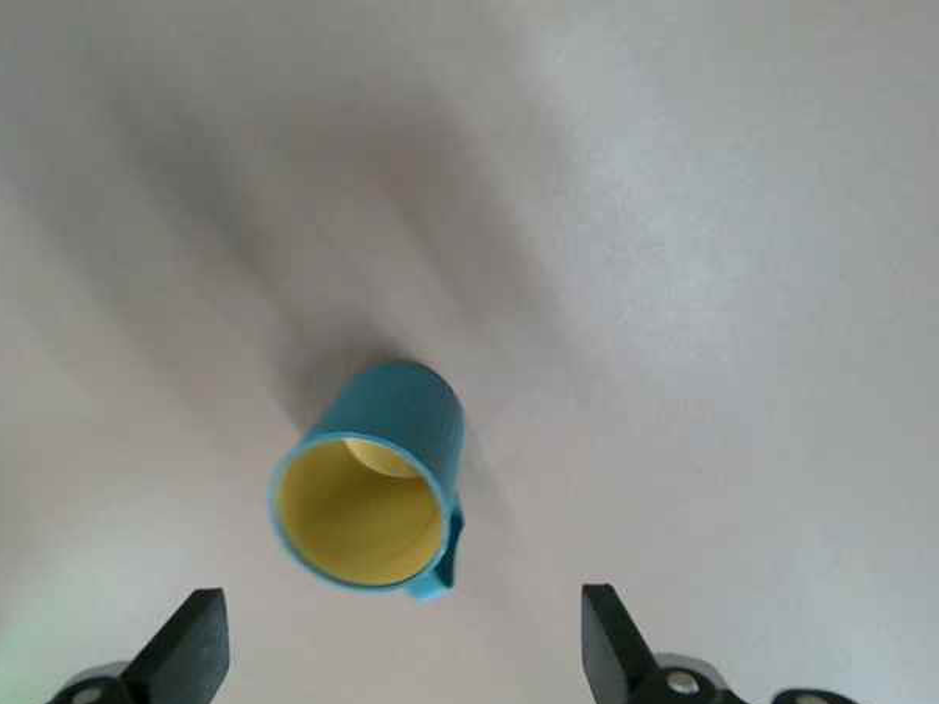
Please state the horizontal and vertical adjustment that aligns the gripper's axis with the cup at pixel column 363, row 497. 3.1 cm left and 2.4 cm down
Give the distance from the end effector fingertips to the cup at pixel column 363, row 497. About 16.3 cm
